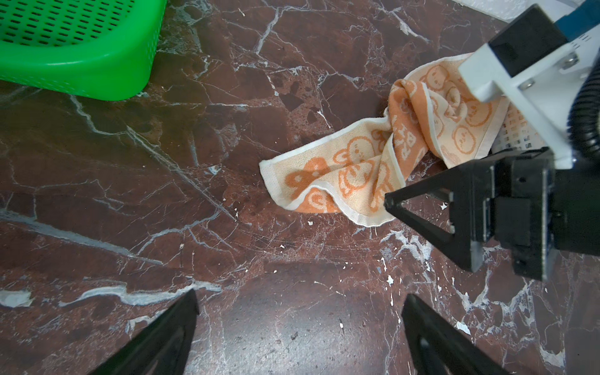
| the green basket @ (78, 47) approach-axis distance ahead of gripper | 4 in |
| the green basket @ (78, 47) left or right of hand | Left |
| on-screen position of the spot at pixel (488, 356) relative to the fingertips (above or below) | Below |
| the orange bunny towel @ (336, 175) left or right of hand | Right |
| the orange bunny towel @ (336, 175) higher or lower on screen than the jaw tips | Higher |
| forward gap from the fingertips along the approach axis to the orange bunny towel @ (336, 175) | 7 in |
